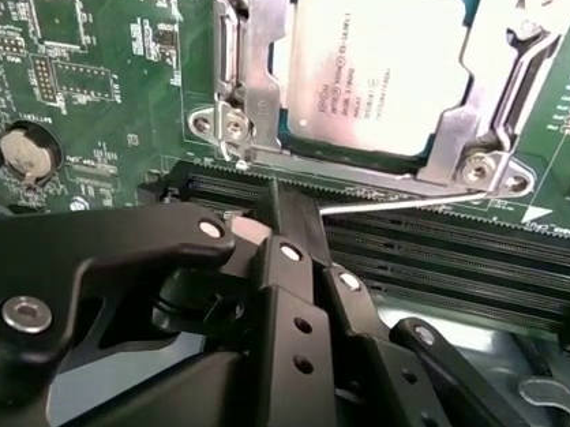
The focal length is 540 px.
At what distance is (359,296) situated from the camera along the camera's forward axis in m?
0.13

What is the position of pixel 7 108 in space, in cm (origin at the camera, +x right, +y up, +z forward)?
(-9.8, 3.7, 18.7)

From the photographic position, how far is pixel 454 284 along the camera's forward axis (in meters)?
0.19

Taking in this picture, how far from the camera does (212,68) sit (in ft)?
0.52

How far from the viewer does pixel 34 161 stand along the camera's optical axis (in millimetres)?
191

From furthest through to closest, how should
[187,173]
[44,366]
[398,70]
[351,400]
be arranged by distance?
[187,173] → [398,70] → [351,400] → [44,366]

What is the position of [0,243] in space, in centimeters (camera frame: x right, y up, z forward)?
(-4.5, -0.5, 8.1)

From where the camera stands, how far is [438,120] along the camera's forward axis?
0.482ft

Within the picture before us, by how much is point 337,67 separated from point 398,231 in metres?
0.06

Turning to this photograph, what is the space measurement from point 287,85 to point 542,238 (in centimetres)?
9.0

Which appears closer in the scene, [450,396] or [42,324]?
[42,324]

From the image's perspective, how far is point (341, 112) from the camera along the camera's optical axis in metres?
0.15

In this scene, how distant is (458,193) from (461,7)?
0.06 m

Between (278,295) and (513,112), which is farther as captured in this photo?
(513,112)

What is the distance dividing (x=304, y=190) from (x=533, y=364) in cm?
10.2

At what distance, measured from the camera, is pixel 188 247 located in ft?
0.35

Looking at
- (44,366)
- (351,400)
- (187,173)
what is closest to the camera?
(44,366)

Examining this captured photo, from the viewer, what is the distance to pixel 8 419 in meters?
0.07

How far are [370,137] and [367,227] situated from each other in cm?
3.8

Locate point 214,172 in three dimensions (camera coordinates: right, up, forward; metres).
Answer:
(-0.023, 0.013, 0.180)

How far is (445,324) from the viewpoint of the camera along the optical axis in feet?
0.66

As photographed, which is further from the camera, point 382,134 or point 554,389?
point 554,389
